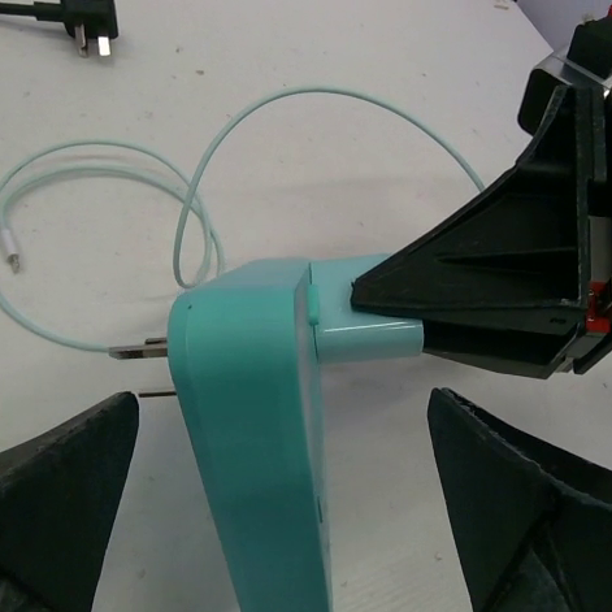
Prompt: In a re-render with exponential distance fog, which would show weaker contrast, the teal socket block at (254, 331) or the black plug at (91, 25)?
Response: the black plug

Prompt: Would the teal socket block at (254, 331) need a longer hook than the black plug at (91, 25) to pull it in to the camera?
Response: no

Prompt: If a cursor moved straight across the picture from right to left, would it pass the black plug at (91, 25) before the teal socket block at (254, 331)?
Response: no

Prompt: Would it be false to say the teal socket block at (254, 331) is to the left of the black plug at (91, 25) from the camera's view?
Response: yes

